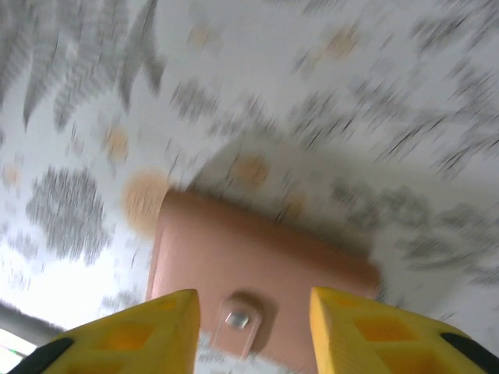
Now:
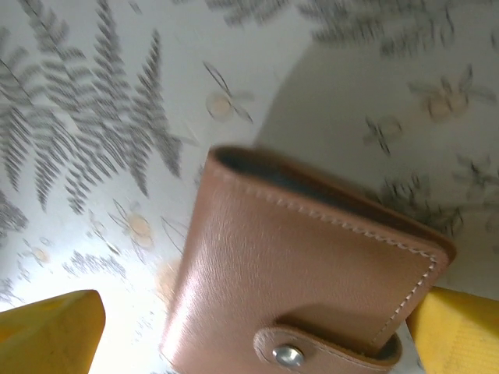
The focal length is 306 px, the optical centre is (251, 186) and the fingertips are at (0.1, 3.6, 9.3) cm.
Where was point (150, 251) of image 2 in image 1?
[122, 164]
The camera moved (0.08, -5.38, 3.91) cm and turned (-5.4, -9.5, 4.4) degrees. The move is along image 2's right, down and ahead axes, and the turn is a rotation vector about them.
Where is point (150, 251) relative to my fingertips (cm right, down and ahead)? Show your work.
Same point in image 1: (122, 164)
Lens distortion: small
Without the rotation = (122, 164) rotated by (5.4, 9.5, -4.4) degrees = (175, 144)
Shift in y = 144 - 251 = -107 px
Pixels from centre = 144 - 186 = -42 px
Depth = (focal length * move down - pixels from centre * move ahead) / shift = (306 * (-5.38) - (-42) * 3.91) / (-107) = (-1646.28 - (-164.22)) / (-107) = -1482.06 / (-107) = 13.9 cm
Right of the camera = (x - centre x) * depth / focal length = (150 - 251) * 13.9 / 306 = -4.6 cm
Down from the camera = (y - centre y) * depth / focal length = (251 - 186) * 13.9 / 306 = 3.0 cm
From the fingertips = (right, down, depth) - fingertips = (-4.6, 3.0, 13.9) - (0.1, 3.6, 9.3) = (-4.7, -0.6, 4.6) cm
Between the fingers? no
